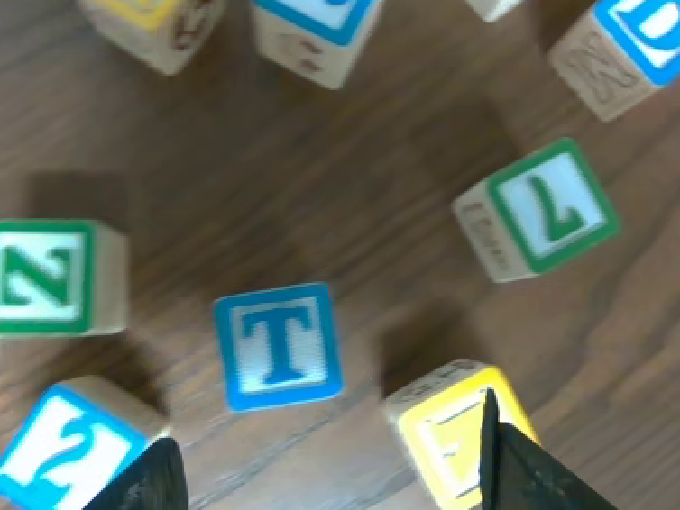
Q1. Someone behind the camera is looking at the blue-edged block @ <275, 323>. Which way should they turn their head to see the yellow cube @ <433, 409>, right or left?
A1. right

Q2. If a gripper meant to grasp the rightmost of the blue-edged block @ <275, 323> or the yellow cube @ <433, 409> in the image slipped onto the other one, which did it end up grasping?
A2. the blue-edged block

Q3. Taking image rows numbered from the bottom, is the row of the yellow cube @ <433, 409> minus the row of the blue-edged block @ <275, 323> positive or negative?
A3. negative

